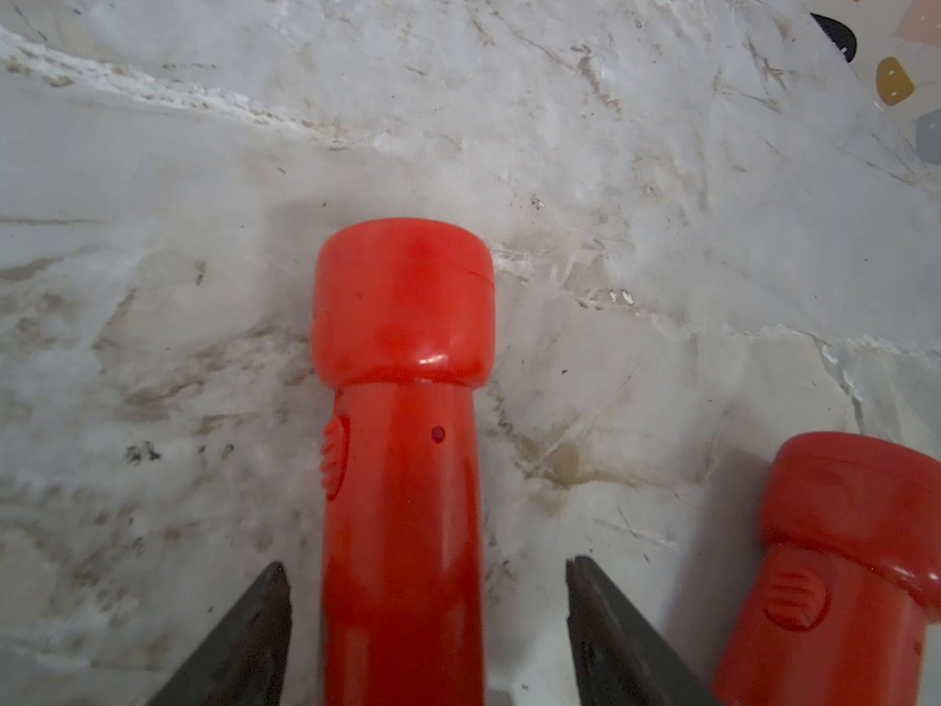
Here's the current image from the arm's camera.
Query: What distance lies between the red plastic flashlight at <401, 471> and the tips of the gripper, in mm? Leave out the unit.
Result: 27
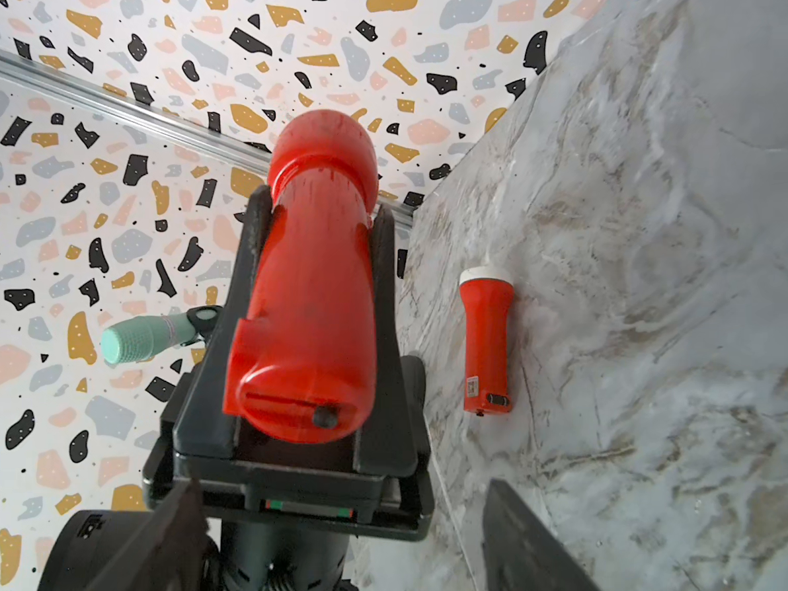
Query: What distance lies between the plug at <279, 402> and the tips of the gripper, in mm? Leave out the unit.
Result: 26
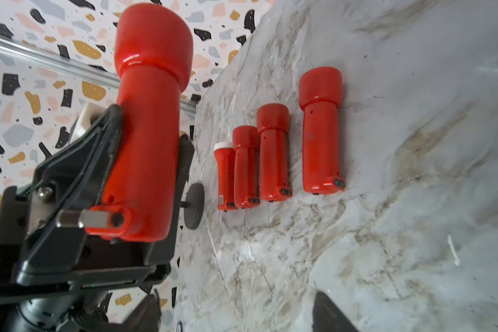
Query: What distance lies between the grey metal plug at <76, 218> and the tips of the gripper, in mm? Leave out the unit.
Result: 81
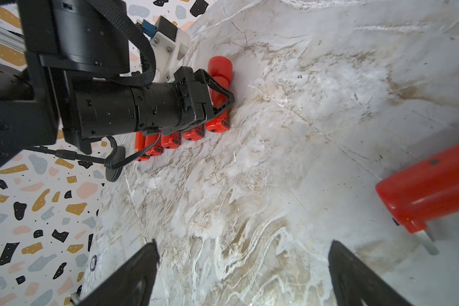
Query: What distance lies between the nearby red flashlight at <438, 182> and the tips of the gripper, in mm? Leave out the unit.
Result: 137
